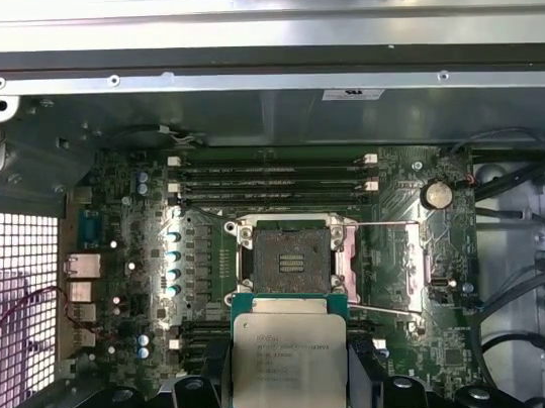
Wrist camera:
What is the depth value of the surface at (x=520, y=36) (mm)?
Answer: 340 millimeters
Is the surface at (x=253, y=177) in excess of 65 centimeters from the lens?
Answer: No
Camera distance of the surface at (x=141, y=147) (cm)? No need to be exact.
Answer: 31 centimeters
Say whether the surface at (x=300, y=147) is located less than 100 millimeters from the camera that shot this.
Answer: No
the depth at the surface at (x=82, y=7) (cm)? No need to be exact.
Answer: 34 centimeters
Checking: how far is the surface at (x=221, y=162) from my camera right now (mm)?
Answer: 315 millimeters
